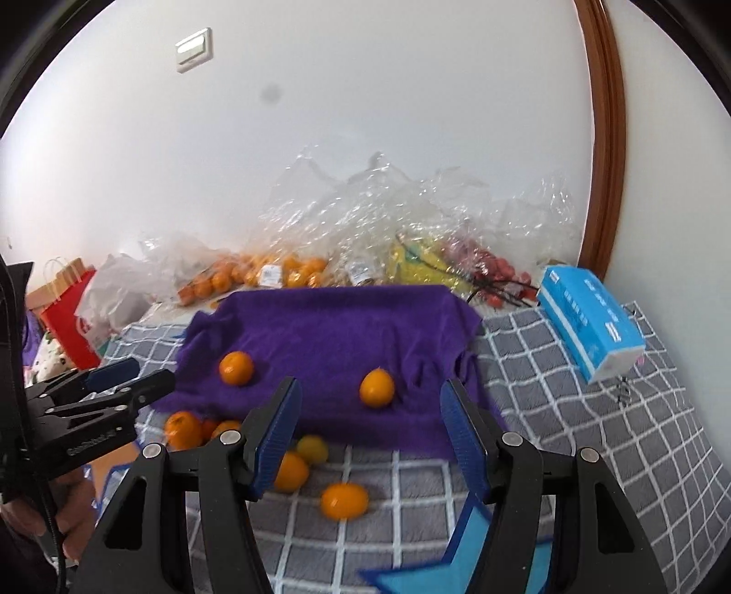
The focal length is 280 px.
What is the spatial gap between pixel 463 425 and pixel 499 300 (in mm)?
328

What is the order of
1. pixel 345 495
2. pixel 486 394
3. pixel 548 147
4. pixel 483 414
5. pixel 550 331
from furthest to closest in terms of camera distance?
pixel 548 147
pixel 550 331
pixel 486 394
pixel 345 495
pixel 483 414

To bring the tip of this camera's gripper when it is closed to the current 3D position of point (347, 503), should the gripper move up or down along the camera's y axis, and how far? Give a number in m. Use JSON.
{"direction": "down", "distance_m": 0.104}

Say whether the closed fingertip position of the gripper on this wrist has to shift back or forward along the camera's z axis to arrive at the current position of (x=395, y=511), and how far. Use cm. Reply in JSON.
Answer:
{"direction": "forward", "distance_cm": 5.0}

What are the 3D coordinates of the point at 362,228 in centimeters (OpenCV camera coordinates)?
(-1.3, -13.1, 43.2)

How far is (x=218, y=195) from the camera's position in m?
0.47

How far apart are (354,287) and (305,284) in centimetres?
10.4

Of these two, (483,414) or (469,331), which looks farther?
(469,331)

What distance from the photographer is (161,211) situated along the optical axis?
1.583 ft

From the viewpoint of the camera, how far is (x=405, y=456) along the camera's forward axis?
0.22 m

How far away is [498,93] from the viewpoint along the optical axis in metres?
0.34

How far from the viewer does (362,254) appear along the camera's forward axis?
429mm

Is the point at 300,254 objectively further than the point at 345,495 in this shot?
Yes

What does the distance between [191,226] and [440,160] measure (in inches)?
20.73

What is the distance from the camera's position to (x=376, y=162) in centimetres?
43.6

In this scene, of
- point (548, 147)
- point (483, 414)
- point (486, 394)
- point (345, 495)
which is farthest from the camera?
point (548, 147)

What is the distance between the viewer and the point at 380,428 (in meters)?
0.22

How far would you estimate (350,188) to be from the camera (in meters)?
0.44

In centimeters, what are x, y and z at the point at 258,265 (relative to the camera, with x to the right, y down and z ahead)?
(-20.4, -8.4, 47.7)

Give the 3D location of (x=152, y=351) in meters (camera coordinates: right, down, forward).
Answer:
(-0.352, 0.065, 0.349)

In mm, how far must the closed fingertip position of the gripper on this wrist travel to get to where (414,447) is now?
125

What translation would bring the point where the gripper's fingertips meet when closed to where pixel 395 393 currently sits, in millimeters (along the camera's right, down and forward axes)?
(23, 45, 143)

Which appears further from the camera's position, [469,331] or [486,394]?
[469,331]

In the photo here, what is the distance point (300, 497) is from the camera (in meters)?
0.19

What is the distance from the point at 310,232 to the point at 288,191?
8.1 cm

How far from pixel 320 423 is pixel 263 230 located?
355 mm

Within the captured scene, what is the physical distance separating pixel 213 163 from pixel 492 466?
1.977ft
